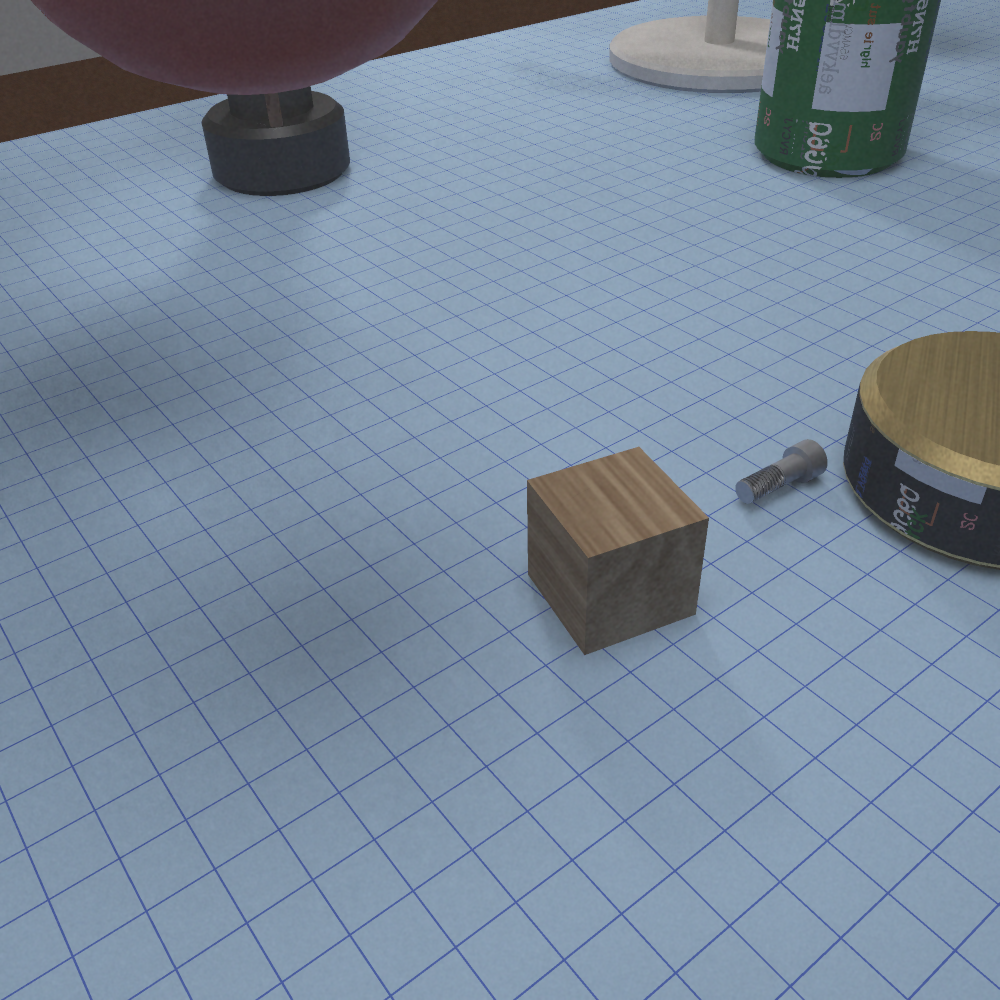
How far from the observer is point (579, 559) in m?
0.24

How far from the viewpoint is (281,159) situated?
19.85 inches

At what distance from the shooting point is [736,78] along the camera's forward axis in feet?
2.06

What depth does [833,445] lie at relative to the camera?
0.33 metres

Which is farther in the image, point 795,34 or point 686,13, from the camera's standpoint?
point 686,13

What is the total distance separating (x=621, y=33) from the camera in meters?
0.71

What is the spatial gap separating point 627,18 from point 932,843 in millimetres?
747

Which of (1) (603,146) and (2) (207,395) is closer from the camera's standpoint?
(2) (207,395)

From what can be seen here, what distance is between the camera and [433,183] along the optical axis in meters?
0.53

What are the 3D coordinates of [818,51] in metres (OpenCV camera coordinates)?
(0.156, -0.220, 0.480)

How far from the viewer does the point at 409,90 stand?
0.66 m

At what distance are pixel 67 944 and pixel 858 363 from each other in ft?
1.04

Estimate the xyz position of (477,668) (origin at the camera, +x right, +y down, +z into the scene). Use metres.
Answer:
(-0.006, 0.044, 0.258)

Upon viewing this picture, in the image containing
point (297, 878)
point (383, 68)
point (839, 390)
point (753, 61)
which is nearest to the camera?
point (297, 878)

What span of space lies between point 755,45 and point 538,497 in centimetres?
54.3

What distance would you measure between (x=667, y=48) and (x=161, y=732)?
59.8 cm

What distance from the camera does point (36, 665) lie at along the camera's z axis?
263 millimetres
